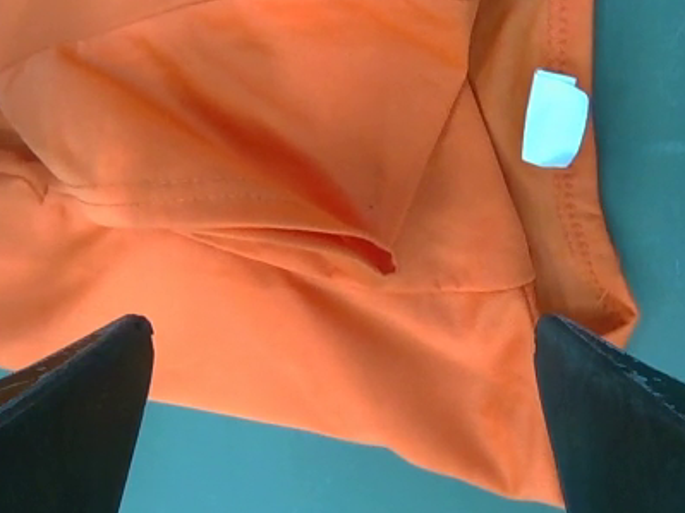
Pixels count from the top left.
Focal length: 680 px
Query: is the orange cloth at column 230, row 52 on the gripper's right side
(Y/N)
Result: N.
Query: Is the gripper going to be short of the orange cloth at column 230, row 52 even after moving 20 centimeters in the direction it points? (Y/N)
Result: N.
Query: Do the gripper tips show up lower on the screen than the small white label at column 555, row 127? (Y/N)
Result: Y.
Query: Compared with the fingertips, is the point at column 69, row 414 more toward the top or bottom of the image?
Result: Bottom.
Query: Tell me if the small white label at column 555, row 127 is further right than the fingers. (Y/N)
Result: Y.
